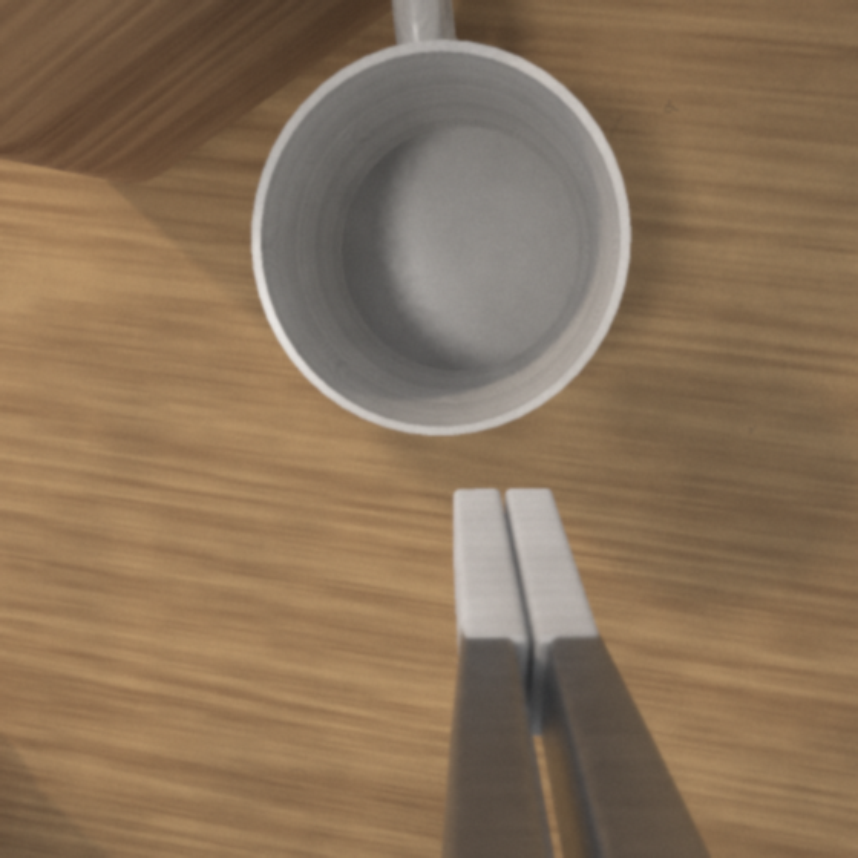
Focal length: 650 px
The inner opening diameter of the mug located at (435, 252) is 7 centimeters.
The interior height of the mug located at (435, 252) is 6 centimeters.
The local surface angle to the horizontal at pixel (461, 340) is 0°.
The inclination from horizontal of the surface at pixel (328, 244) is 89°.
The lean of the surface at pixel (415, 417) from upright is 1°.
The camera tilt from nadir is 16°.
